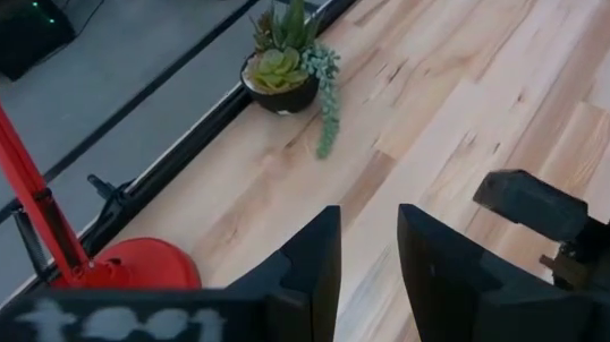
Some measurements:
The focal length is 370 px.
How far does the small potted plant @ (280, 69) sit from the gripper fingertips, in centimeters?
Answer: approx 35.1cm
